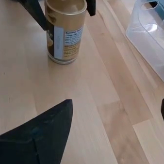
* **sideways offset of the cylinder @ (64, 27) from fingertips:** 64 mm to the left
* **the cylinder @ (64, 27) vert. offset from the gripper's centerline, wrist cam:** 48 mm up
